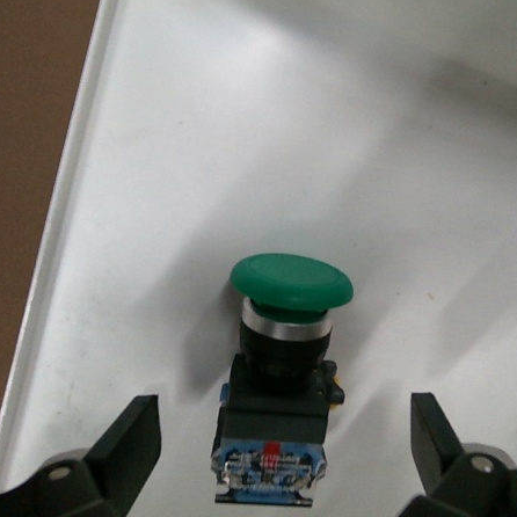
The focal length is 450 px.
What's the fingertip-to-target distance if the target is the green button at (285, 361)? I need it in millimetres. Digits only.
36
